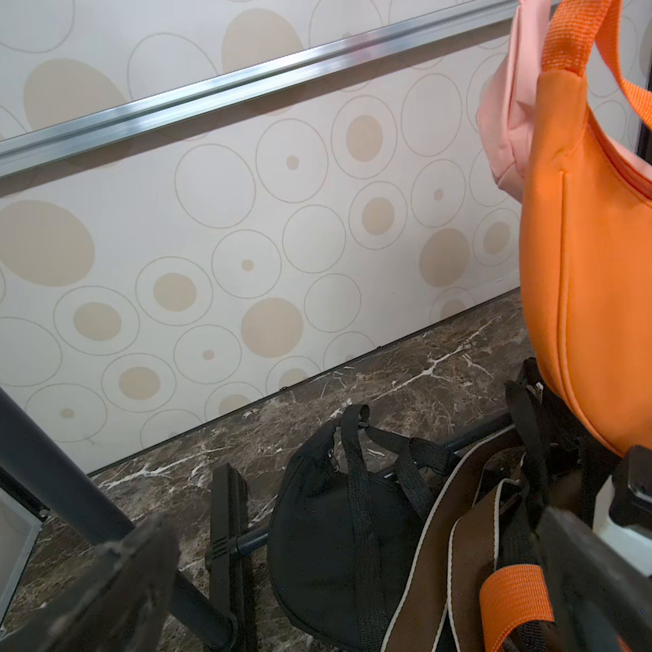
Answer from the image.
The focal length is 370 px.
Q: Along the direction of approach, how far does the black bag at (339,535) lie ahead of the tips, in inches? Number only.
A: 7.0
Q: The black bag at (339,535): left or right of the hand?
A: left
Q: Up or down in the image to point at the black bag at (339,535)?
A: down
